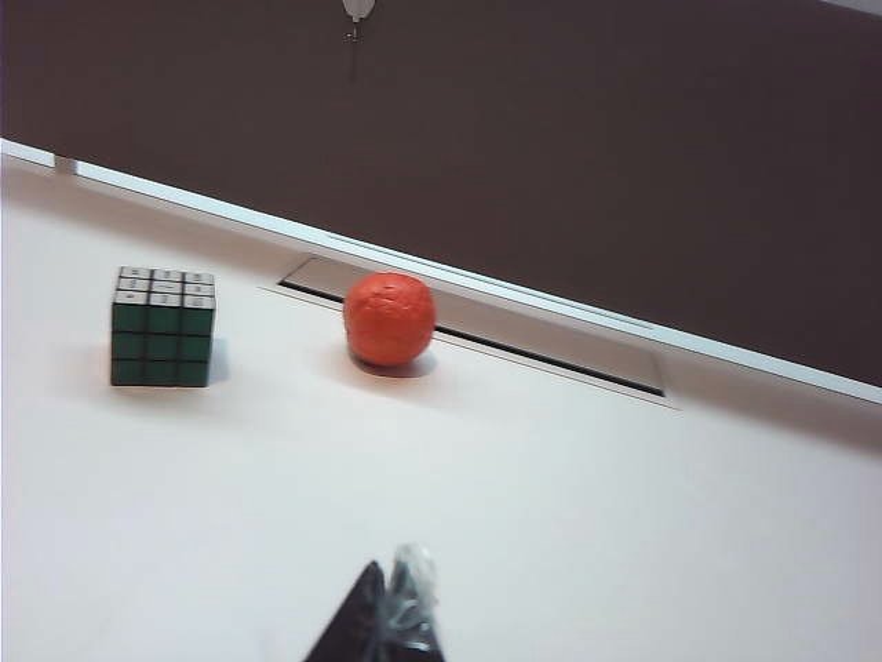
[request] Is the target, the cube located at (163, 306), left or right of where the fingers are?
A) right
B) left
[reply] B)
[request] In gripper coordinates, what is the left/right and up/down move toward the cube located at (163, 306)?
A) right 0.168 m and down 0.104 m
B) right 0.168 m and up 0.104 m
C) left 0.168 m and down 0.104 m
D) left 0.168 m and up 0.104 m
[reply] C)
